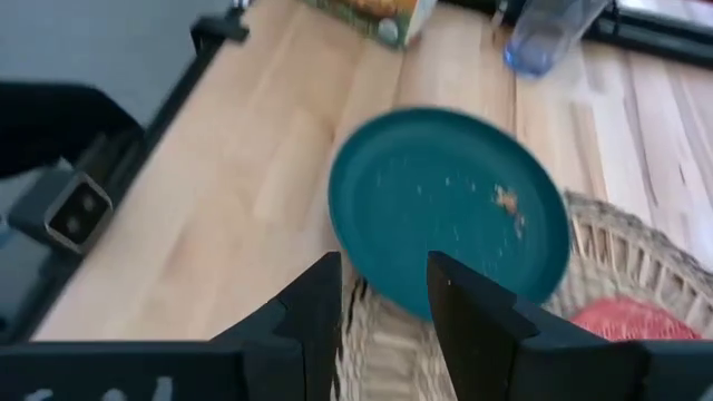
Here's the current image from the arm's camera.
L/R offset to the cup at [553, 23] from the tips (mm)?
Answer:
202 to the right
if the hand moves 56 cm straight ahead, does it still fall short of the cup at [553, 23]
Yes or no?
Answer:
no
